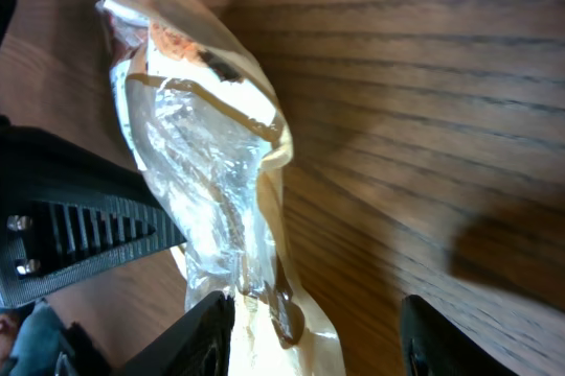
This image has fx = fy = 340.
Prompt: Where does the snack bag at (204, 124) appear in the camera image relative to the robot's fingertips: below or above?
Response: above

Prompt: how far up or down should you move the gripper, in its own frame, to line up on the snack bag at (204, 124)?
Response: 42 mm up

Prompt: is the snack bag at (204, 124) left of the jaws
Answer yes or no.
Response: yes

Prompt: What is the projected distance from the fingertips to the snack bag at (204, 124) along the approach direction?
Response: 45 mm

